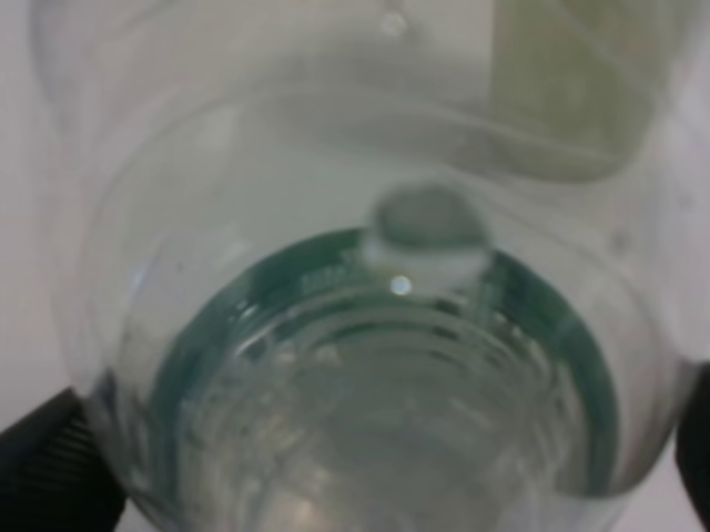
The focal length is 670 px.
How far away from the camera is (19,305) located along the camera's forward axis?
0.17 metres

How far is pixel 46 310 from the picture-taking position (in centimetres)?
17.7

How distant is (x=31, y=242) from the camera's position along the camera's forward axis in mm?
194

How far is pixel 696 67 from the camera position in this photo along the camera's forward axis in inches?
10.28

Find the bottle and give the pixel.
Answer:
(366,366)

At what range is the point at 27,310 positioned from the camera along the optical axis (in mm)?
174

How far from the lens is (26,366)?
0.16 metres
